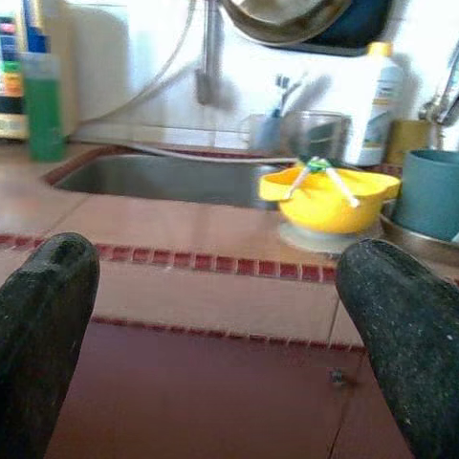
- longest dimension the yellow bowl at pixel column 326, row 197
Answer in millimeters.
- 118 millimeters
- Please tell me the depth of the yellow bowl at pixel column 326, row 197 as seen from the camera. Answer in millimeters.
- 355 millimeters
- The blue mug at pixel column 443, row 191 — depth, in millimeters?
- 354 millimeters
